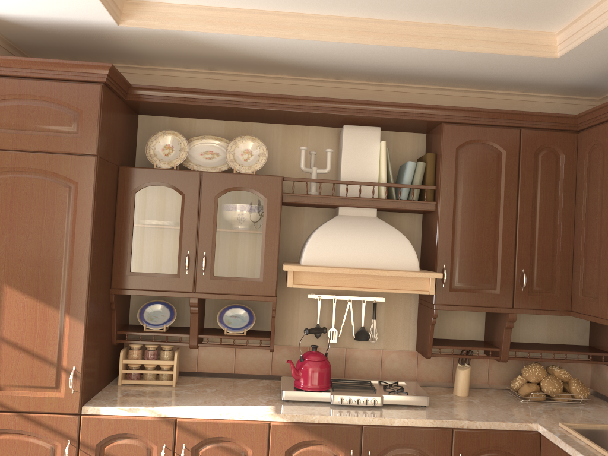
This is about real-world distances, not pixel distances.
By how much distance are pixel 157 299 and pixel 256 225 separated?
0.74 m

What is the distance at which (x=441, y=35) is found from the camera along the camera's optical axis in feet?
7.80

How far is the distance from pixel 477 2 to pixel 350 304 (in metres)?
1.59

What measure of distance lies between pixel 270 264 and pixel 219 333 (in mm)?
475

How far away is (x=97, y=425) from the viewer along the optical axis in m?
2.25

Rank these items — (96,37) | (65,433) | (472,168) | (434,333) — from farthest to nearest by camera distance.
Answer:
(434,333), (472,168), (96,37), (65,433)

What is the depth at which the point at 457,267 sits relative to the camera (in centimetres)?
266

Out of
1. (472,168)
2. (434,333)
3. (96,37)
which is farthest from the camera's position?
(434,333)

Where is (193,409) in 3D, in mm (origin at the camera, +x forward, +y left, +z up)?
(2303, 484, -794)

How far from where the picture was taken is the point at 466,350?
2842 mm

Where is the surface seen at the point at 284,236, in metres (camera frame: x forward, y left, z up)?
(2.91, 0.11, -0.05)

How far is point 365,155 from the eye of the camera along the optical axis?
2765mm

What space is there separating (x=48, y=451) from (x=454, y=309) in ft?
6.44

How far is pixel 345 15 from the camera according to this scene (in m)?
2.33

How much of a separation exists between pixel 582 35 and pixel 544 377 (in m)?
1.67

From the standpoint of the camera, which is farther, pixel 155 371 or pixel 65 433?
pixel 155 371

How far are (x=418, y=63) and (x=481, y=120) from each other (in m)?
0.44

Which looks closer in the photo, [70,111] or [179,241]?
[70,111]

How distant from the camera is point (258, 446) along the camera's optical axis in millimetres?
2283

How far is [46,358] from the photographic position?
2.25m

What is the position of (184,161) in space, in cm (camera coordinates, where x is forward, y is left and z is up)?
(274, 62, 35)

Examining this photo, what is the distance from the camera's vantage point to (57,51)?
8.88 feet
